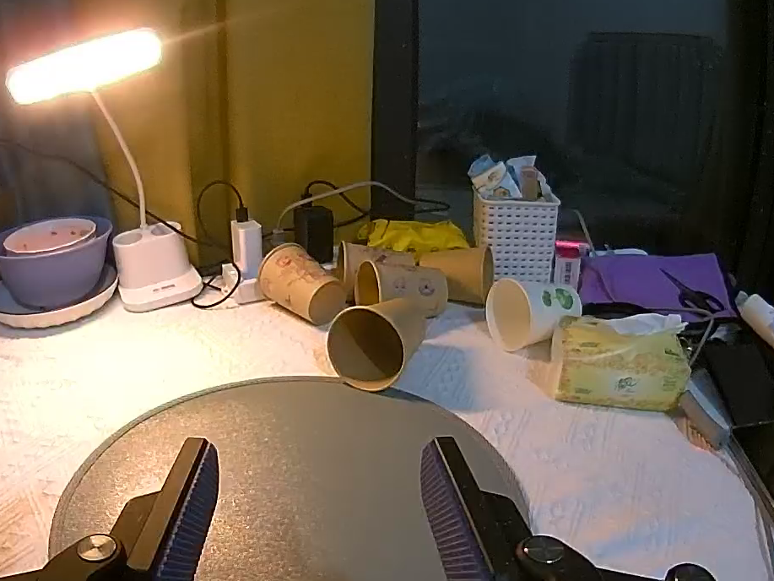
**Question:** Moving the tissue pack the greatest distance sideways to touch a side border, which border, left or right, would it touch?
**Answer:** Left

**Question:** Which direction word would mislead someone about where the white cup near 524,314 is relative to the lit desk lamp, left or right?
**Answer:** Left

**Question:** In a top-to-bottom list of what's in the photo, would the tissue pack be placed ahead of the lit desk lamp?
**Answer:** No

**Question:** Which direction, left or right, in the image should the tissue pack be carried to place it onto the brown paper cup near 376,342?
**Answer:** Left

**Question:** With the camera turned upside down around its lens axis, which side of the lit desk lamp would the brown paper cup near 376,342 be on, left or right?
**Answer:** Left

